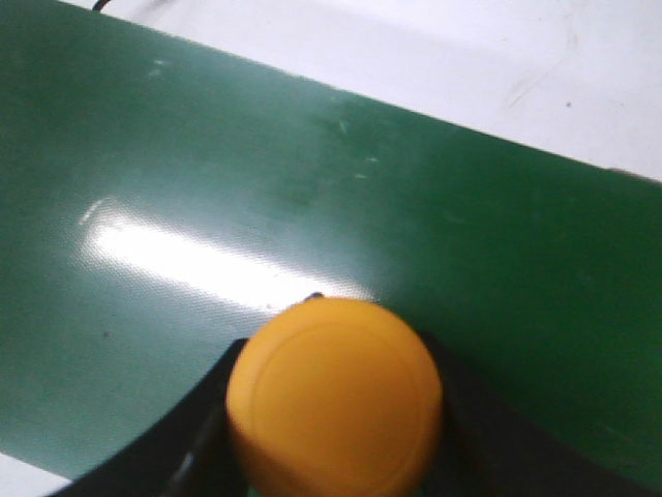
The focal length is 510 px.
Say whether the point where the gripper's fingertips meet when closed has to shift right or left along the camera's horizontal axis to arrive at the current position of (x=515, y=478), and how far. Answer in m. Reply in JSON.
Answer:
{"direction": "right", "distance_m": 0.020}

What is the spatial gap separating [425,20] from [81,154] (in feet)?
0.589

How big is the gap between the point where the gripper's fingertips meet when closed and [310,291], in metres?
0.051

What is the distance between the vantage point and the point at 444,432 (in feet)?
0.295

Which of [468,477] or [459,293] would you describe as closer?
[468,477]

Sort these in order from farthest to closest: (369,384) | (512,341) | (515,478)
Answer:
(512,341), (369,384), (515,478)

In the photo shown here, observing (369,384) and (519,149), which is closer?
(369,384)

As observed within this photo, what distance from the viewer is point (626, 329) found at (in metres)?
0.160

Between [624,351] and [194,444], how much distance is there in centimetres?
14.0

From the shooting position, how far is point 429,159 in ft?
0.563

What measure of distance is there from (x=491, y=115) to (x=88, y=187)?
0.183 m

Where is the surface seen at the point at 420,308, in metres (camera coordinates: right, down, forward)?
(0.030, 0.023, 0.163)

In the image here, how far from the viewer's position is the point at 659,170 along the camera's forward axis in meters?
0.242

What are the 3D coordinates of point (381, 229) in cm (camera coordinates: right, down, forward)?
(1.8, -0.2, 16.8)

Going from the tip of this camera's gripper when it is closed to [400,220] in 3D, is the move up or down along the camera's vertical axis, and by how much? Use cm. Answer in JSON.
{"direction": "up", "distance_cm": 3.7}

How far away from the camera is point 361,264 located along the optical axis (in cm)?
16.6

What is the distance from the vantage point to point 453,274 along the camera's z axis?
0.165 metres

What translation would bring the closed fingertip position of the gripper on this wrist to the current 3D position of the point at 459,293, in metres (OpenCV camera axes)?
(0.039, -0.014, 0.047)

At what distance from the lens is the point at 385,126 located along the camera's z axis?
0.174 meters

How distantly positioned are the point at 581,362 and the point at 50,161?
18.6 cm

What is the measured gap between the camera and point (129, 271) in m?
0.168

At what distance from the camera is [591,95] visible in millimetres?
251

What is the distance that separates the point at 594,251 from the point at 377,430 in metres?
0.116

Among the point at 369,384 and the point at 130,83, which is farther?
the point at 130,83

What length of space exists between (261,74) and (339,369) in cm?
12.4

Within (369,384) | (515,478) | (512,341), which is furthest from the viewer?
(512,341)

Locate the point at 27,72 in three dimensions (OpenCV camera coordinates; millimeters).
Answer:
(-106, -58, 182)
